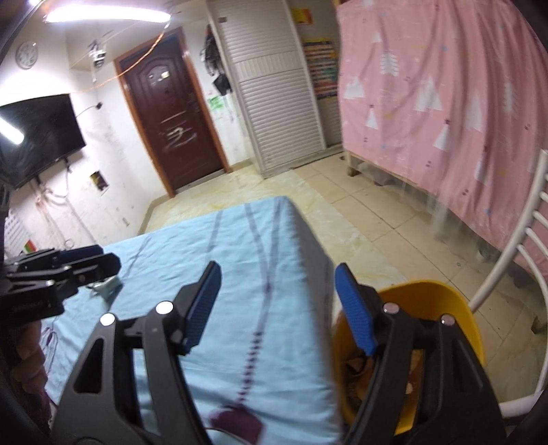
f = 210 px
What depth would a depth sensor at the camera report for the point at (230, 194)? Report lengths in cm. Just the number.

210.7

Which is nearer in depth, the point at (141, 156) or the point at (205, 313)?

point at (205, 313)

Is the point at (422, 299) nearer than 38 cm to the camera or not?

yep

